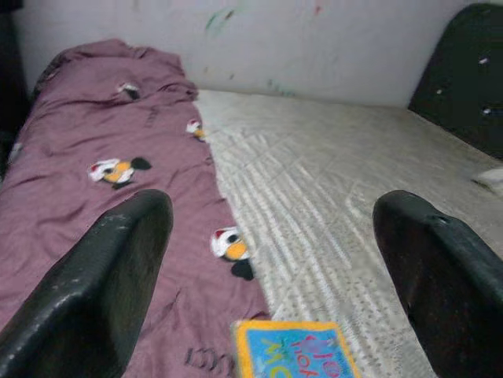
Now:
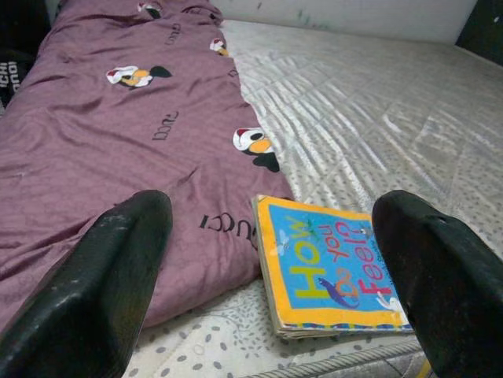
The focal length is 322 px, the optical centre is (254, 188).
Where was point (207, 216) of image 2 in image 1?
[191, 349]
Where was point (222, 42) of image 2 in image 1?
[198, 123]
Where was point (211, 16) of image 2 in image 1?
[188, 92]
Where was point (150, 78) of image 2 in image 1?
[131, 171]
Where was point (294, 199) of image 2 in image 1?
[268, 311]
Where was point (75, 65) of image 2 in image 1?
[58, 161]
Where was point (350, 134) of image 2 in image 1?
[317, 224]
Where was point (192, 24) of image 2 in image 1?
[169, 105]
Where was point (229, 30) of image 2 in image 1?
[204, 103]
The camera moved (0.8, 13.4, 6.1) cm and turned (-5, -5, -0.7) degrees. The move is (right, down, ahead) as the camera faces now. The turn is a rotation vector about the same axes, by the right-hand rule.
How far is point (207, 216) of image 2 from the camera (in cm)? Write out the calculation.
In image 1: (191, 349)
Lens distortion: small
Without the rotation = (191, 349) rotated by (5, 5, 0.7) degrees = (220, 313)
Parallax in y = 313 - 216 = 97 px
Pixels from centre = 313 - 188 = 125 px
Depth = (focal length * move down - pixels from centre * move ahead) / parallax = (322 * 13.4 - 125 * 6.1) / 97 = (4314.8 - 762.5) / 97 = 3552.3 / 97 = 36.6 cm
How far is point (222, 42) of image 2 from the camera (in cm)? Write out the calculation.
In image 1: (198, 123)
Lens distortion: small
Without the rotation = (198, 123) rotated by (5, 5, 0.7) degrees = (227, 94)
Parallax in y = 94 - 42 = 52 px
Pixels from centre = 94 - 188 = -94 px
Depth = (focal length * move down - pixels from centre * move ahead) / parallax = (322 * 13.4 - (-94) * 6.1) / 52 = (4314.8 - (-573.4)) / 52 = 4888.2 / 52 = 94.0 cm
